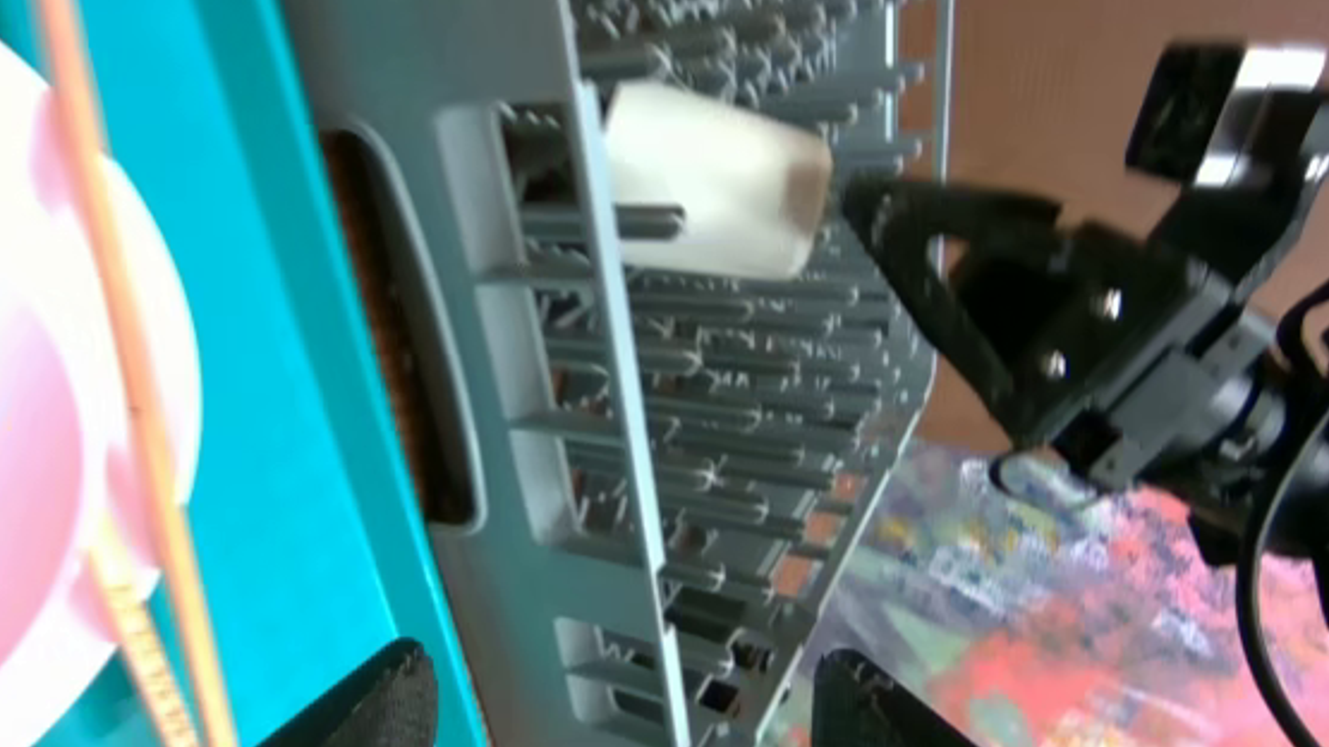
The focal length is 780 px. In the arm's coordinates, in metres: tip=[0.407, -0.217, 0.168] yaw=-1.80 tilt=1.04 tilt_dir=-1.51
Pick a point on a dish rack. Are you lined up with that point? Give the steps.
Dish rack: pixel (676, 413)
Going straight down, the gripper lands at: (95, 493)
Error right in the image ≈ 0.261 m
Error up in the image ≈ -0.031 m (measured in the arm's xy plane; from this camera angle, the point appears above the landing spot)
Image right, in the arm's axes = (cos(yaw), sin(yaw)) = (cos(-1.80), sin(-1.80)) = (-0.227, -0.974)
Image up, in the arm's axes = (-sin(yaw), cos(yaw)) = (0.974, -0.227)
Move = error right × image right + error up × image up = 0.261 × (-0.227, -0.974) + (-0.031) × (0.974, -0.227) = (-0.089, -0.247) m
Goal = tip + move = (0.407, -0.217) + (-0.089, -0.247) = (0.318, -0.464) m
Distance to move = √((-0.089)² + (-0.247)²) = 0.263 m
Lined up (within 0.02 m)? 0.263 ≥ 0.02, so no
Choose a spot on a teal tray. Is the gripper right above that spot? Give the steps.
Teal tray: pixel (324, 590)
Going straight down, the gripper lands at: (95, 493)
Error right in the image ≈ 0.087 m
Error up in the image ≈ -0.067 m
Image right, in the arm's axes = (cos(yaw), sin(yaw)) = (cos(-1.80), sin(-1.80)) = (-0.227, -0.974)
Image up, in the arm's axes = (-sin(yaw), cos(yaw)) = (0.974, -0.227)
Move = error right × image right + error up × image up = 0.087 × (-0.227, -0.974) + (-0.067) × (0.974, -0.227) = (-0.085, -0.070) m
Goal = tip + move = (0.407, -0.217) + (-0.085, -0.070) = (0.322, -0.287) m
Distance to move = √((-0.085)² + (-0.070)²) = 0.110 m
Lined up (within 0.02 m)? 0.110 ≥ 0.02, so no
